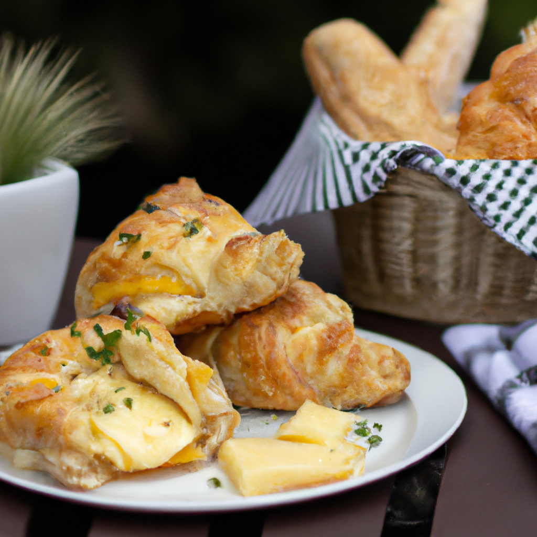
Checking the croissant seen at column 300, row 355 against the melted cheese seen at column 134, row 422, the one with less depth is the melted cheese.
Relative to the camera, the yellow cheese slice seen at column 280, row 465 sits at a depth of 16 inches.
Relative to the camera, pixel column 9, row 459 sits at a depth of 16 inches.
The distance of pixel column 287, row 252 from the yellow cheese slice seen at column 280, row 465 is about 4 inches.
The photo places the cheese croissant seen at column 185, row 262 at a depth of 18 inches.
